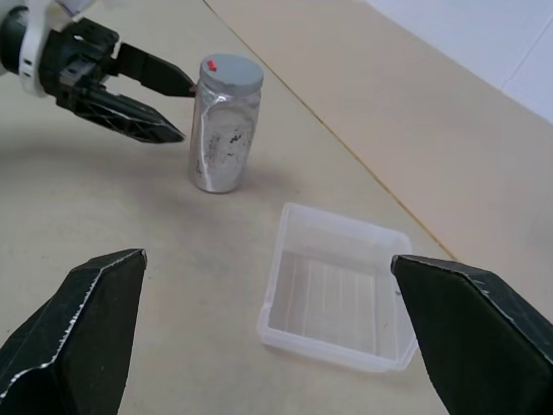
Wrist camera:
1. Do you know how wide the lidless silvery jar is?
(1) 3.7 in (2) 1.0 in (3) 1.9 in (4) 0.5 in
3
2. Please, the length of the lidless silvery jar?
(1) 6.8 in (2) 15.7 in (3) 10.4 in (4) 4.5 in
4
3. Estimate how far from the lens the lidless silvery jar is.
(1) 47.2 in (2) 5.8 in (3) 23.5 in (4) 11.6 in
4
